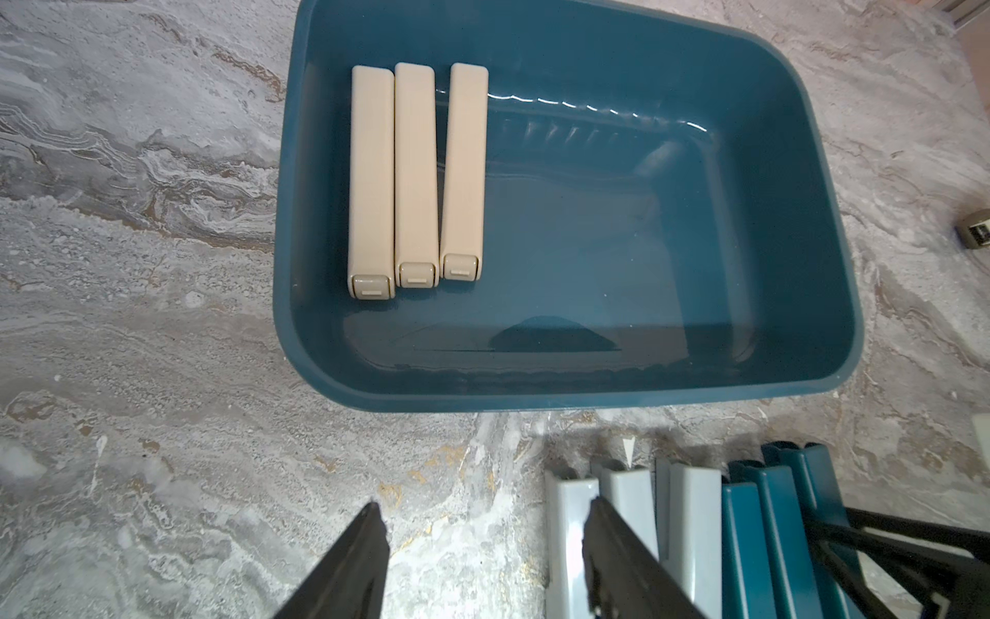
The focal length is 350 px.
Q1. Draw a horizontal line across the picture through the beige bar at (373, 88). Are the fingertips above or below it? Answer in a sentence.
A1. The fingertips appear below the beige bar at (373, 88) in the picture.

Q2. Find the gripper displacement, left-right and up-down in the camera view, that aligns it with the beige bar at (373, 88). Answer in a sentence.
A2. You point straight at the beige bar at (373, 88) after moving 2.9 in to the left and 4.3 in up.

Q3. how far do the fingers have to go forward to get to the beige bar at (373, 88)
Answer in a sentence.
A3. Looking down the gripper's axis, the fingertips are behind the beige bar at (373, 88) by 7.8 in.

